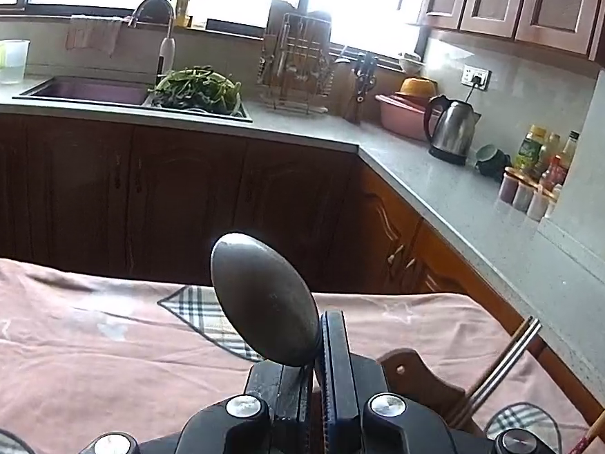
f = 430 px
Input: If the kettle were pushed sideways toward the image's middle, would it go left or right?
Output: left
Input: Which half of the photo, right or left, would you crop off to keep the part of the pink cloth at pixel [56, 359]?
Output: right
